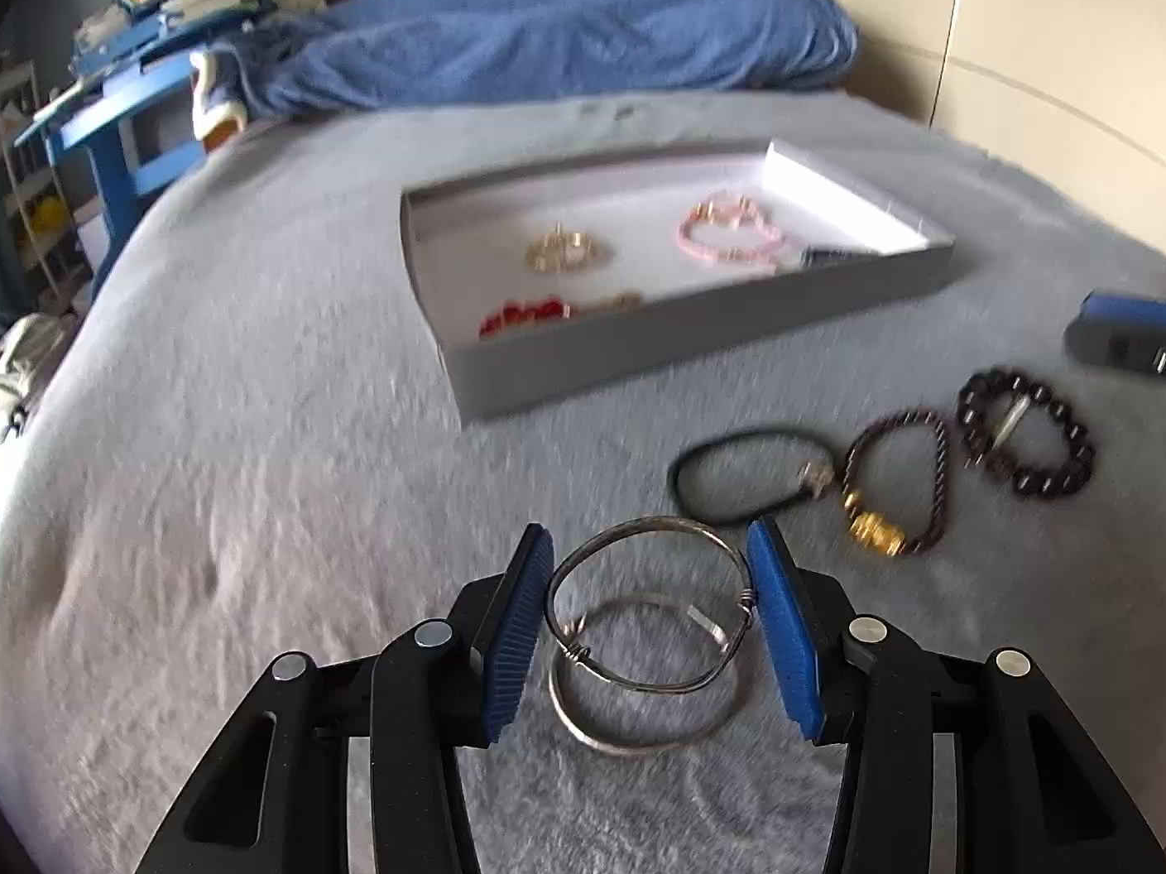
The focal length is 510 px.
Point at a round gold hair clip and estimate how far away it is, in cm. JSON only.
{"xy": [559, 252], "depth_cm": 27.5}
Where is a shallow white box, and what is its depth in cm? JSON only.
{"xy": [467, 234], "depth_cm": 29.4}
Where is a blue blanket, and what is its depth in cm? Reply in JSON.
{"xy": [669, 13], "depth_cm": 82.1}
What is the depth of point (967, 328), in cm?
25.4
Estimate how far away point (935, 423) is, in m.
0.192
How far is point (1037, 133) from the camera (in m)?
0.940
